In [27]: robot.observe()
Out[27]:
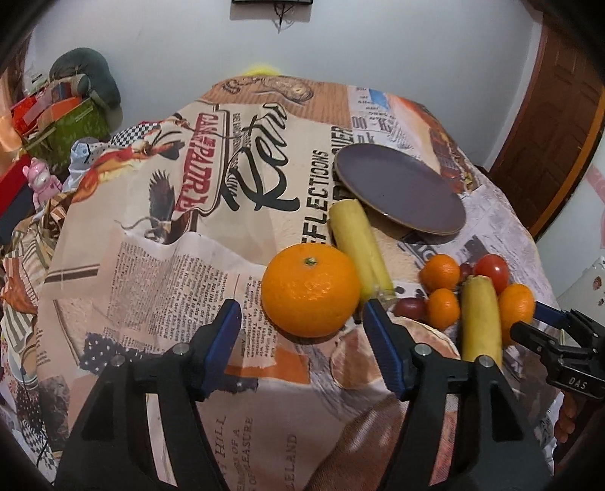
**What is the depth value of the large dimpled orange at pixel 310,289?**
Around 13.4 centimeters.

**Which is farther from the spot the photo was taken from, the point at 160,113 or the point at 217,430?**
The point at 160,113 is the more distant one.

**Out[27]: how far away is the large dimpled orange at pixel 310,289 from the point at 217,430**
10.9 centimeters

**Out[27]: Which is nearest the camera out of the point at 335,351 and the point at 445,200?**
I'd say the point at 335,351.

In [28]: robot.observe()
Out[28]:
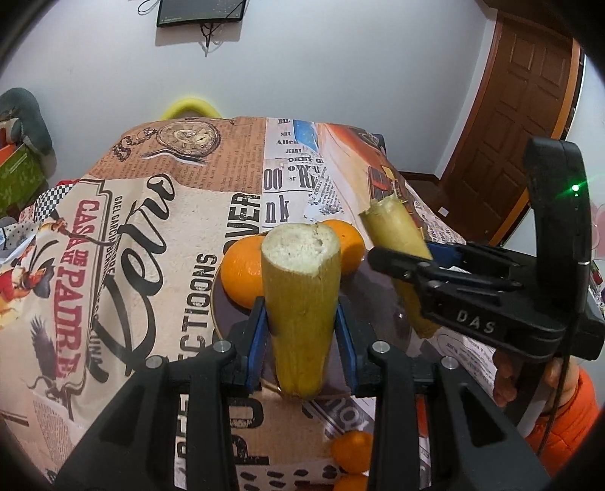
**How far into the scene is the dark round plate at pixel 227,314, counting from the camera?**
Close to 18.2 centimeters.

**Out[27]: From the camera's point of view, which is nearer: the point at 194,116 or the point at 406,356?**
Pretty sure it's the point at 406,356.

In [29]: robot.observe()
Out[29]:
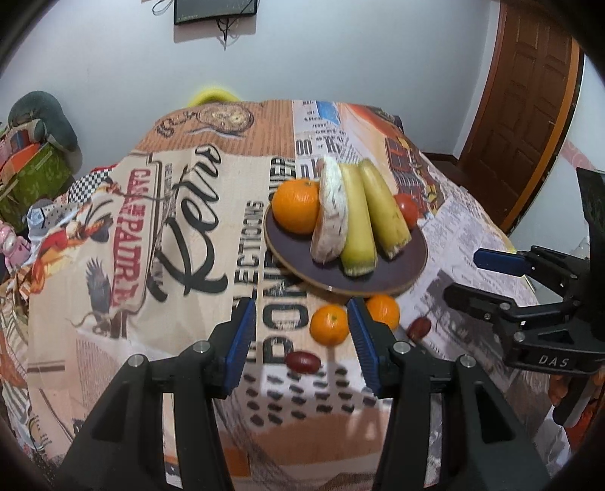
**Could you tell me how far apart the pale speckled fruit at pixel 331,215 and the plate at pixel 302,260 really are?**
Around 6.0 centimeters.

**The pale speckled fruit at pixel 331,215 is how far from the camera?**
The pale speckled fruit at pixel 331,215 sits about 19.3 centimeters away.

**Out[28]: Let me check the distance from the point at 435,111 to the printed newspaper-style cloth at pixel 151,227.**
Straight line: 198.6 centimeters.

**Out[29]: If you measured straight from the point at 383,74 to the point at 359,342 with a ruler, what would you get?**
Close to 159.8 centimeters.

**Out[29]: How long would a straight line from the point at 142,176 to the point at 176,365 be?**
I'd say 35.5 centimeters.

